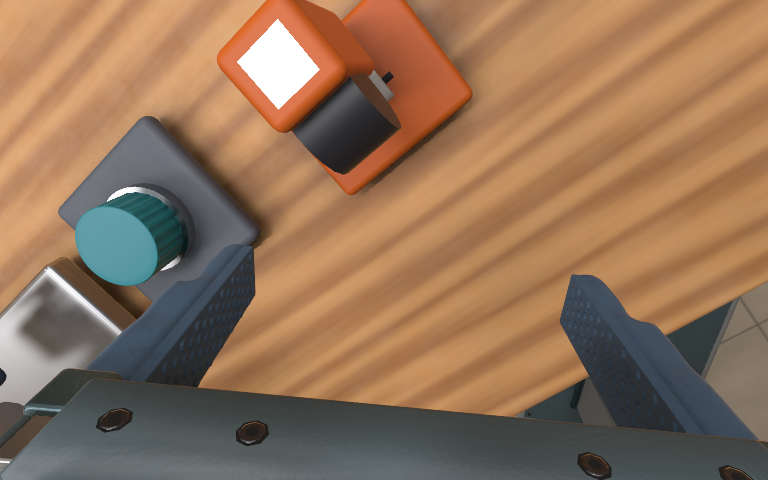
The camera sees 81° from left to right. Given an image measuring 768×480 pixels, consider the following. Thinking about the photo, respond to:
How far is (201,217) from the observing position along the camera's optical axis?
0.49 m

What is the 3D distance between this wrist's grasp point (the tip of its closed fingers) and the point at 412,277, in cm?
37.2

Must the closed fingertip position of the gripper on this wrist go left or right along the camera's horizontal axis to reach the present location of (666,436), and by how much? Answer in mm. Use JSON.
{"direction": "right", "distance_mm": 36}

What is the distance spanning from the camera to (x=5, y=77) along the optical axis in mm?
493

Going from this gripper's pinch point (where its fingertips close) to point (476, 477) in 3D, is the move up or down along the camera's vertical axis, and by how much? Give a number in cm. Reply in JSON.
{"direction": "down", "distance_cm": 1.7}

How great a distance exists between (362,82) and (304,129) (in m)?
0.05

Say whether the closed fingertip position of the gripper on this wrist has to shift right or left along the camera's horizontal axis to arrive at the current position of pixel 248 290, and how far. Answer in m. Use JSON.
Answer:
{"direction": "left", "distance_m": 0.055}

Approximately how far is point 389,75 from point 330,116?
16.0 cm

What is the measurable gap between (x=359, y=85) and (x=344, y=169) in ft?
0.19

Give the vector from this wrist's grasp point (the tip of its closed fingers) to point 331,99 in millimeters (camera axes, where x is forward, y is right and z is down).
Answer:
(115, -41, -102)

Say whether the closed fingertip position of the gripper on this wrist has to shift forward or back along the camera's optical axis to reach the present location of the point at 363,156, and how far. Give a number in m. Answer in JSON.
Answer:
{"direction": "forward", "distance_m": 0.147}

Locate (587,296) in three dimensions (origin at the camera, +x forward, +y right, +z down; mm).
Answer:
(143, 64, 18)

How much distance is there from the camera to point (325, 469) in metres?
0.06

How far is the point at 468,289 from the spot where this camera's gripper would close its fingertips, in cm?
38.2

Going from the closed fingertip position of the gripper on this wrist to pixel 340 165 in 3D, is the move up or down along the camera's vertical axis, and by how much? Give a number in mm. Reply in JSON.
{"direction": "up", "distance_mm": 66}

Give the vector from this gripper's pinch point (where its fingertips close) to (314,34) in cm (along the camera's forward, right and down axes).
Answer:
(8.9, -4.8, -13.0)

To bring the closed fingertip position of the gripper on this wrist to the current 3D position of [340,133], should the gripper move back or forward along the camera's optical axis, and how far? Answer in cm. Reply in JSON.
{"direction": "forward", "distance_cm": 12.3}

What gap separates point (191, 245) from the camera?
498 millimetres

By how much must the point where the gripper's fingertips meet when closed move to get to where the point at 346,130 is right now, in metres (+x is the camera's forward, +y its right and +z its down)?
(0.123, -0.032, -0.085)

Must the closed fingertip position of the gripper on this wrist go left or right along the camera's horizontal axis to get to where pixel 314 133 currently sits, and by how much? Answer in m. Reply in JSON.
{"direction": "left", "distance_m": 0.053}
